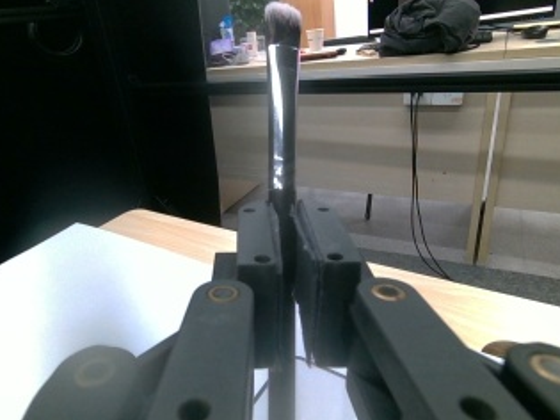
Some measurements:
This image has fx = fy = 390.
Input: What's nearer the camera in this picture, the surface at <504, 271> or the surface at <50, 146>?
Output: surface at <50, 146>
Input: How far away does the surface at <61, 337> sit from the point where this was shot, in feet? Digits only.
Output: 1.1
Input: Hey, which is nearer the camera, the surface at <438, 50> or the surface at <383, 212>?
Output: surface at <438, 50>
Input: How far is the surface at <530, 223> from where the picture was taken, in feet? Digits only.
Output: 5.5
Input: How far are the surface at <530, 223> and the surface at <50, 146> from each other, in feet? Digits only.
Output: 5.9
Input: Give the depth of the surface at <461, 226> relative to the camera. In feet, please. Digits only.
Output: 5.6
Input: Taking depth into account, what's the distance between the surface at <383, 212> and the surface at <61, 337>, in feet? Digits only.
Output: 5.6
